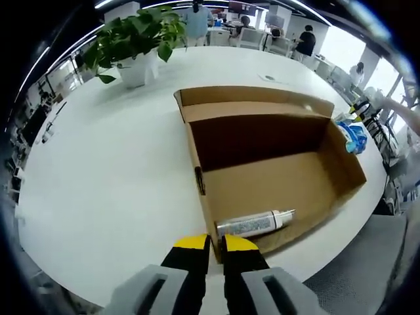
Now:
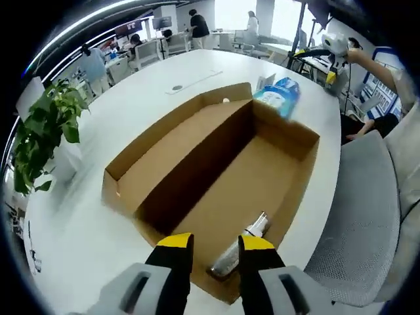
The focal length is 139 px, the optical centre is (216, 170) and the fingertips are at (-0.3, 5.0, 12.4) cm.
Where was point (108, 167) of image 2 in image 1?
[183, 90]
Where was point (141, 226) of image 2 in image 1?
[188, 140]
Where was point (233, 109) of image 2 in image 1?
[312, 114]
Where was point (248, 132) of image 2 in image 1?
[311, 143]
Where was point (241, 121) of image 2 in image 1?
[313, 128]
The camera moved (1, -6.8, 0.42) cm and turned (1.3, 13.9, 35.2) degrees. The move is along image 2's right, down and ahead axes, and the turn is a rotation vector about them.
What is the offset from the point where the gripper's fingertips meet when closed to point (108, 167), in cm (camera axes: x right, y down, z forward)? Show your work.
Match in image 1: (183, 90)
Lens distortion: too large to triangulate
Depth by eye ~ 21.6 cm
Right of the camera ~ -21.7 cm
Down from the camera ~ -0.8 cm
From the fingertips = (right, down, depth) - fingertips = (-21.7, -0.8, 21.6) - (-0.3, 5.0, 12.4) = (-21.4, -5.8, 9.2) cm
Between the fingers? no
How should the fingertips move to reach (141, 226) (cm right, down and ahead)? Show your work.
Match in image 1: (188, 140)
Lens distortion: too large to triangulate
Depth by eye ~ 13.7 cm
Right of the camera ~ -8.9 cm
Down from the camera ~ 6.6 cm
From the fingertips = (right, down, depth) - fingertips = (-8.9, 6.6, 13.7) - (-0.3, 5.0, 12.4) = (-8.6, 1.6, 1.3) cm
Between the fingers? no
